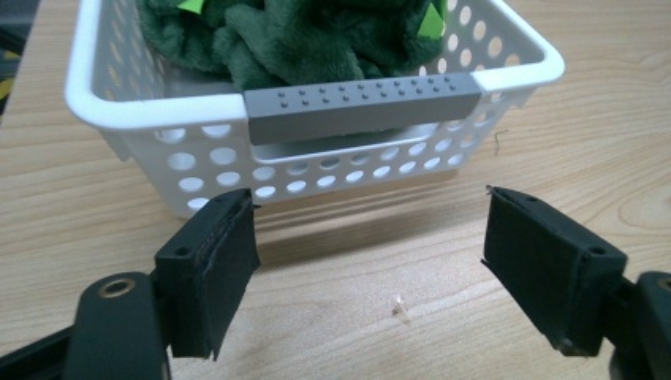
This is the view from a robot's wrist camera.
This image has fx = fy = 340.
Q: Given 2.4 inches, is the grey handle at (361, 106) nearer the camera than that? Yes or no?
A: No.
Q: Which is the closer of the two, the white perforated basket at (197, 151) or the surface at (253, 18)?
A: The white perforated basket at (197, 151).
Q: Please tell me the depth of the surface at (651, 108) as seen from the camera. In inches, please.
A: 10.0 inches.
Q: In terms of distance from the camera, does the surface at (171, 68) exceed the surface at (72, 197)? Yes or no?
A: Yes.
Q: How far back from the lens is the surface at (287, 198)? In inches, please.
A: 6.5 inches.
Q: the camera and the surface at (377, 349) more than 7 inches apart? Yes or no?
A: No.
